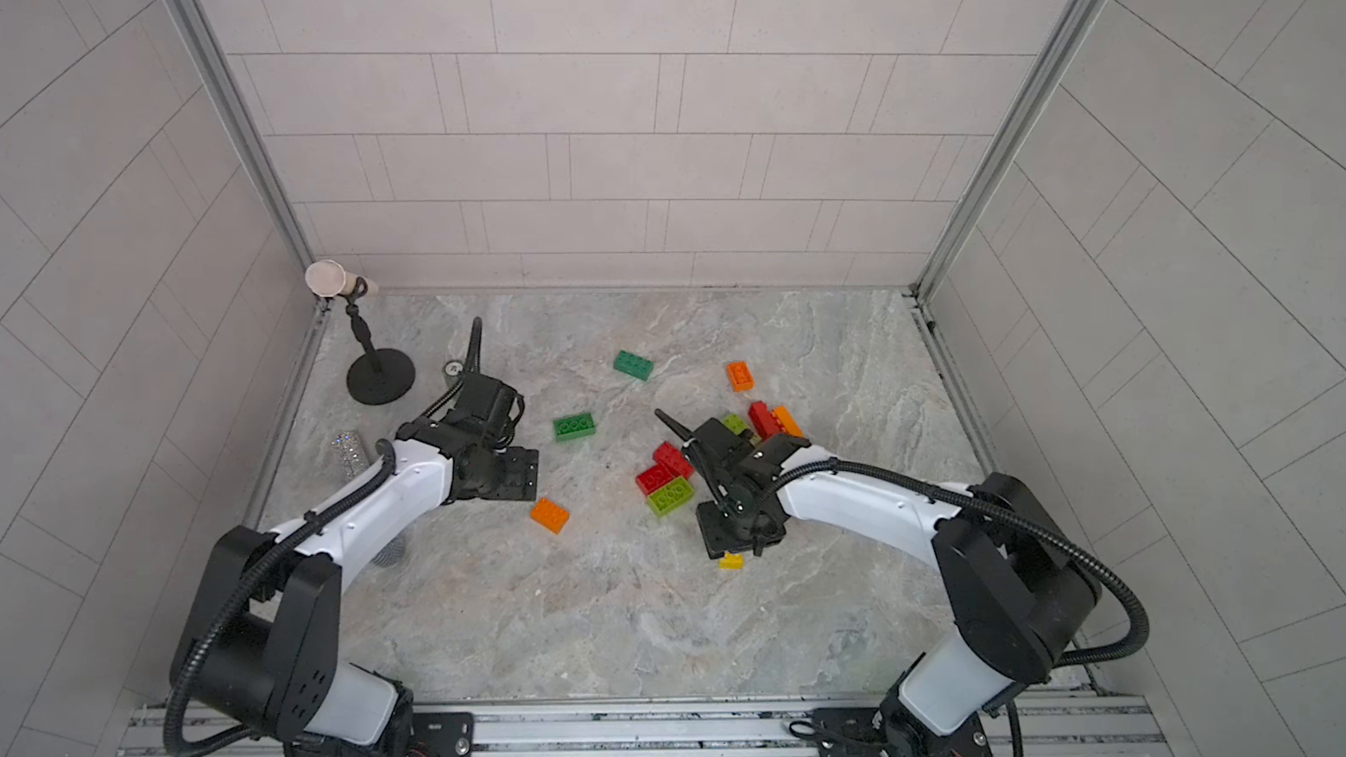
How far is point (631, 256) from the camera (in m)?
1.194
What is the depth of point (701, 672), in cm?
79.5
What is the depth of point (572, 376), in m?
1.091
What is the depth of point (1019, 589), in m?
0.456
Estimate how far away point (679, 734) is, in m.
0.750
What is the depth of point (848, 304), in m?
1.197
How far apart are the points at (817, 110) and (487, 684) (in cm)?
92.7
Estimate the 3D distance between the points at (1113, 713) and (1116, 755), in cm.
5.0
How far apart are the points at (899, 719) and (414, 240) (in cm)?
99.7
